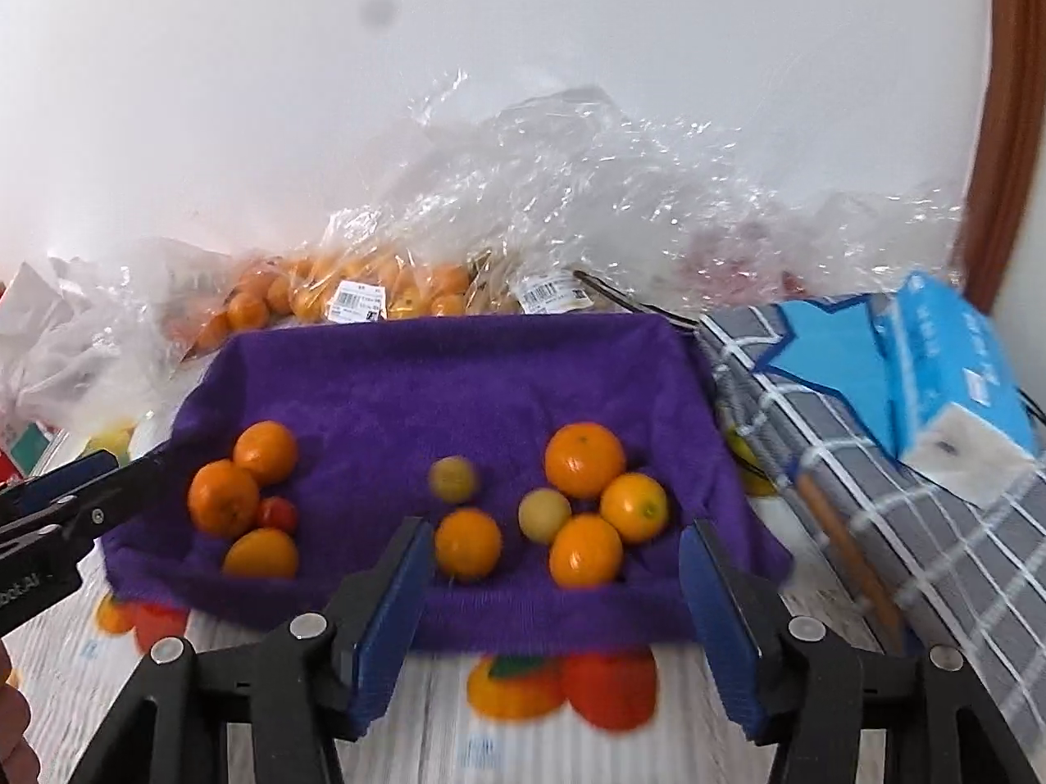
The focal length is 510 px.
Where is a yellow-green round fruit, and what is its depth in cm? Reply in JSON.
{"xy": [545, 509], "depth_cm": 23.9}
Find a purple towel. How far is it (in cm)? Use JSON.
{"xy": [376, 402], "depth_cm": 32.7}
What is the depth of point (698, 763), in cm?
16.4
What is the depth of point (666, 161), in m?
0.40
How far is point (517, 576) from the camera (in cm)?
23.0
